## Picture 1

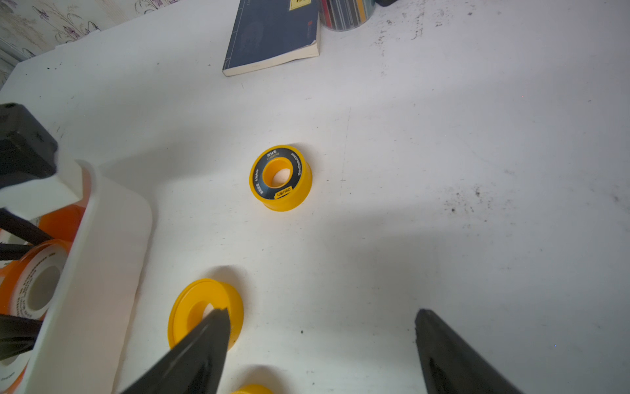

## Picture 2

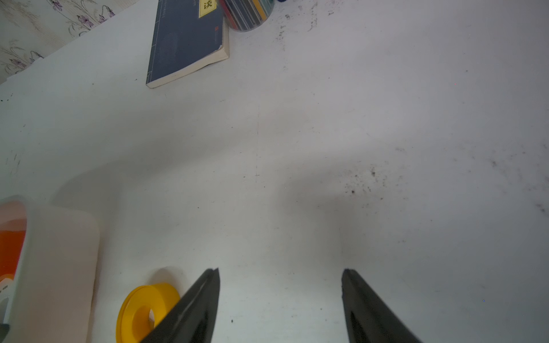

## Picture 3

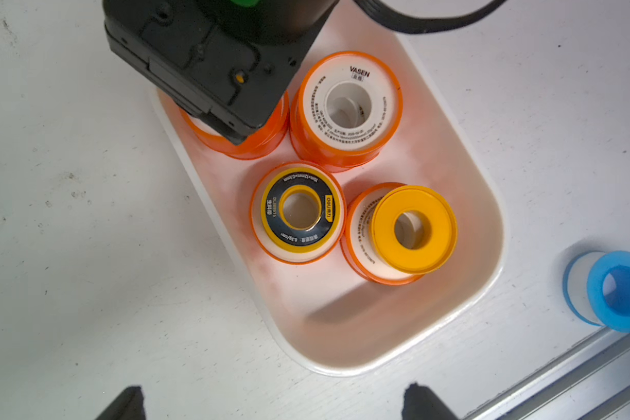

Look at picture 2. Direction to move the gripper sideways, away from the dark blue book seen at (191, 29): right.
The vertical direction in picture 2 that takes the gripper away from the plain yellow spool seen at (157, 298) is up.
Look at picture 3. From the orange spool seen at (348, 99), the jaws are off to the left as seen in the photo.
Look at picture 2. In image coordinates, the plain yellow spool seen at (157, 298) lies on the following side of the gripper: left.
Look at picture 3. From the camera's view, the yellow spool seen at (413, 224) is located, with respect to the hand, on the right.
